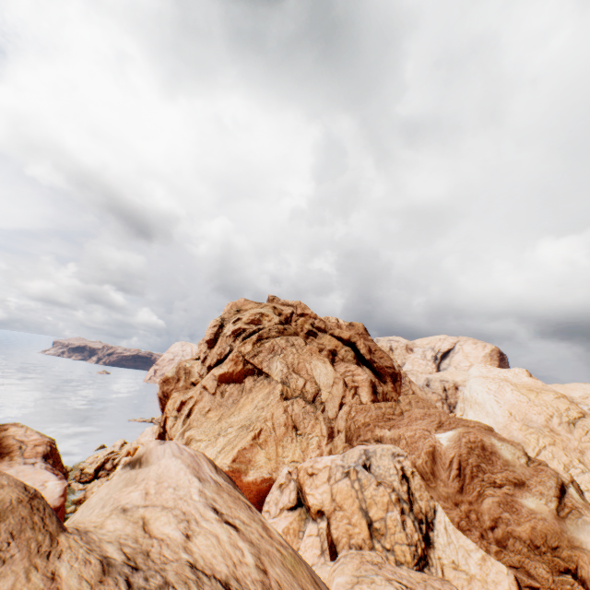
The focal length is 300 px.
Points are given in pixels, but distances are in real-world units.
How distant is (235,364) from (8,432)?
28.2 m

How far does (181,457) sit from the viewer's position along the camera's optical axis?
387 centimetres

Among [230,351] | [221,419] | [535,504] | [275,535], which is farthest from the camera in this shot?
[230,351]

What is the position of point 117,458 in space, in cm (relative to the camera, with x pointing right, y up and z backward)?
(-3634, -3351, -6041)

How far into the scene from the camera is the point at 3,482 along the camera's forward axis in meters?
2.02

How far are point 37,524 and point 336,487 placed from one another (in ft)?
86.5

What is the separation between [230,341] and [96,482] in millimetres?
42510

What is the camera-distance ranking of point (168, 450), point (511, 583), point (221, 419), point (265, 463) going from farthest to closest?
point (221, 419), point (265, 463), point (511, 583), point (168, 450)

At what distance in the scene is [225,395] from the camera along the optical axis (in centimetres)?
3534

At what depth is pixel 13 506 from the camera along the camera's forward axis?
1.88 meters

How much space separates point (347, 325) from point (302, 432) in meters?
26.3

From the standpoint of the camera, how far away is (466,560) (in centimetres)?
2056

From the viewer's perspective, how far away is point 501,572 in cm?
1984

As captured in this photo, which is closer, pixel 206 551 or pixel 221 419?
pixel 206 551

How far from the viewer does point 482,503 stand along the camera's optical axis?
71.5 feet

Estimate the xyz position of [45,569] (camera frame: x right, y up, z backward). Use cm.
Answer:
(-142, -156, -168)

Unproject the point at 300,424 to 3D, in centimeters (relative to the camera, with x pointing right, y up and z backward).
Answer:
(65, -1410, -3212)

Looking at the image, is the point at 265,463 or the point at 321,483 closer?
the point at 321,483

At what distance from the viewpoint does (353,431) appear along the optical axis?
3269 centimetres

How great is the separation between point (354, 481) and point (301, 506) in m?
5.28

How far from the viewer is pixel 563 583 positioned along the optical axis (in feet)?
61.7

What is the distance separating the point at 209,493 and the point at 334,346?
4130 cm
